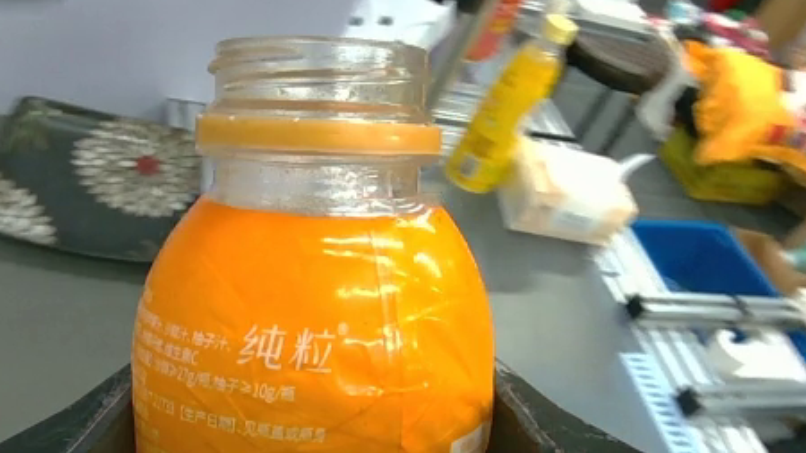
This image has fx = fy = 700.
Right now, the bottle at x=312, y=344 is 2.2 inches from the gripper tips.
